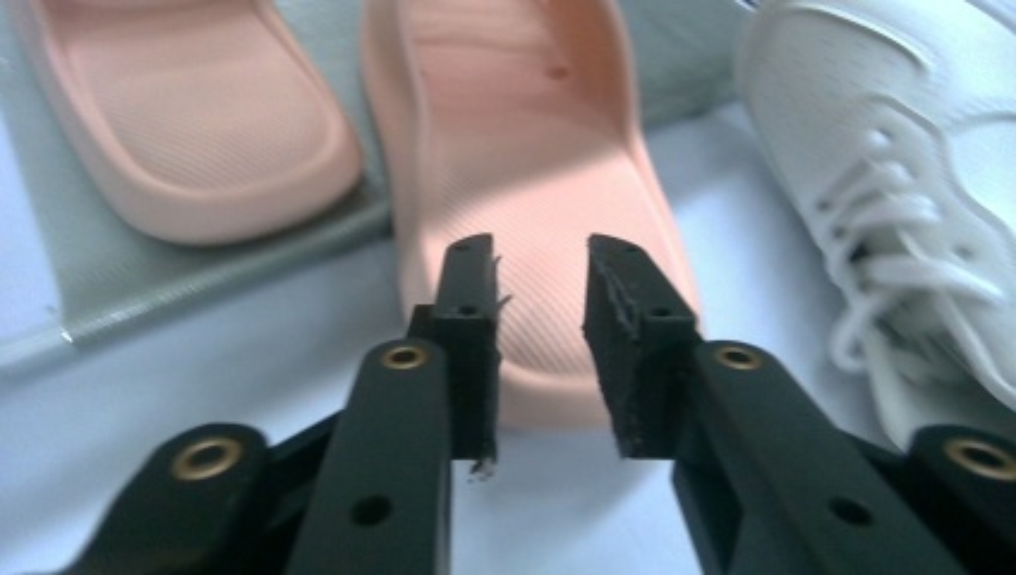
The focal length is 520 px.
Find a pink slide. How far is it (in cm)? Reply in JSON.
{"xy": [209, 132], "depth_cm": 17.3}
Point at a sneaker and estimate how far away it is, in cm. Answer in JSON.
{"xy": [875, 77], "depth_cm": 17.6}
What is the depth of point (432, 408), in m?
0.066
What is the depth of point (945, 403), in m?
0.186
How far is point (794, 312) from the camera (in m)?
0.217
